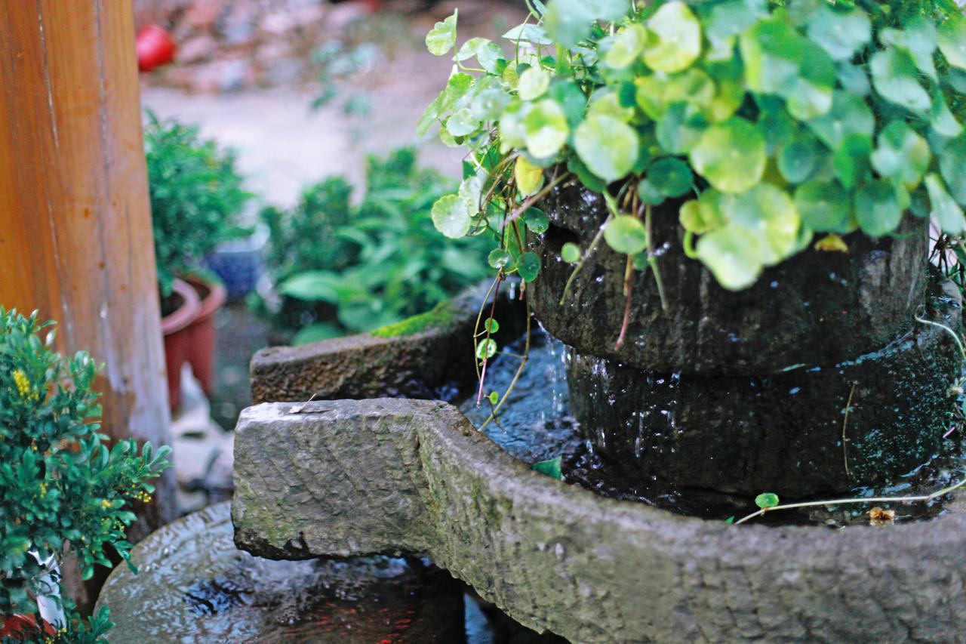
- the green shrub near 366,252 distance from lens (feet): 7
- the potted plant near 187,240 distance from lens (feet): 7
- the terracotta flower pot near 179,336 distance from lens (feet): 7
- the upper stone planter distance from lens (feet): 4
- pixel 797,497 distance from lens (feet): 5
- pixel 312,476 distance from lens (feet): 5
